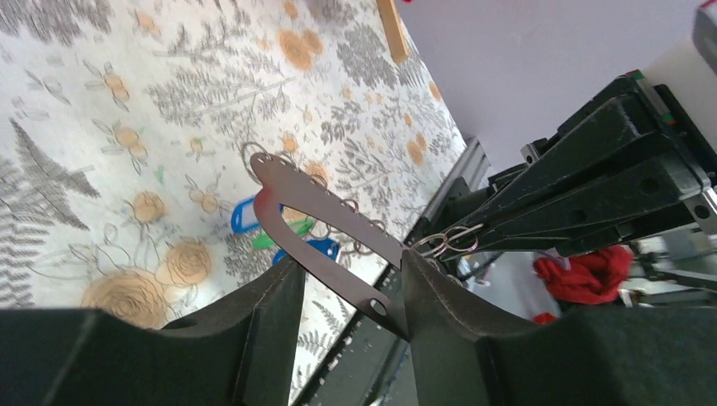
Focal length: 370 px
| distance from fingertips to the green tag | 0.156 m |
